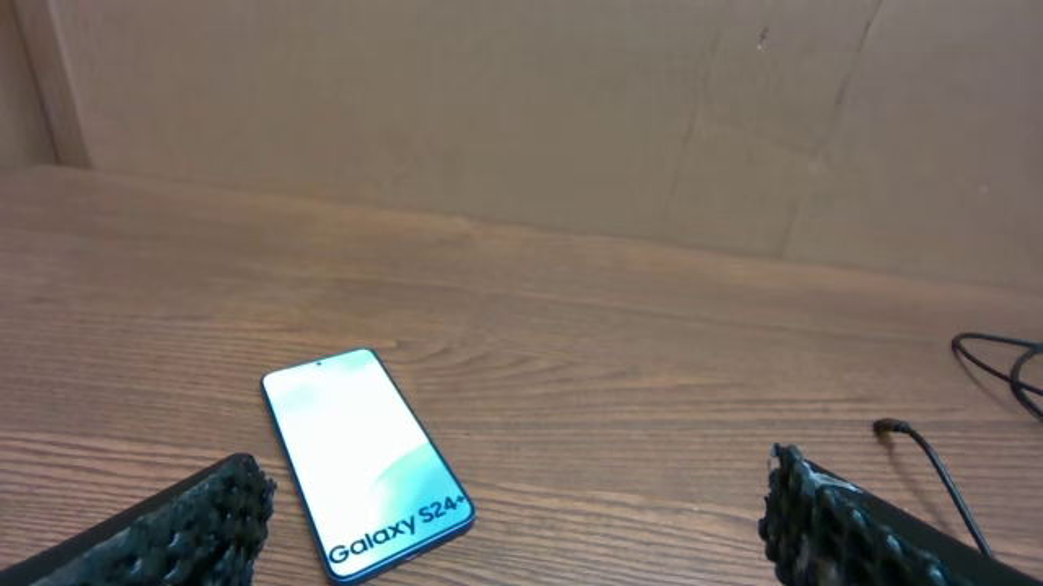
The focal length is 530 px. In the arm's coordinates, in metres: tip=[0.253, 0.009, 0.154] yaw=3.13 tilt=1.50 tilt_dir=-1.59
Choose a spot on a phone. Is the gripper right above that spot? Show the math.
Phone: pixel (388, 507)
Where the gripper would land: below the picture
Offset right in the picture ≈ -0.045 m
Offset up in the picture ≈ 0.111 m
Picture right, in the arm's axes = (cos(yaw), sin(yaw)) = (cos(3.13), sin(3.13)) = (-1.000, 0.012)
Picture up, in the arm's axes = (-sin(yaw), cos(yaw)) = (-0.012, -1.000)
Move = offset right × picture right + offset up × picture up = -0.045 × (-1.000, 0.012) + 0.111 × (-0.012, -1.000) = (0.044, -0.112) m
New position = tip + move = (0.253, 0.009) + (0.044, -0.112) = (0.297, -0.103) m
Distance to move = √(0.044² + (-0.112)²) = 0.120 m
Lined up (within 0.02 m)? 0.120 ≥ 0.02, so no
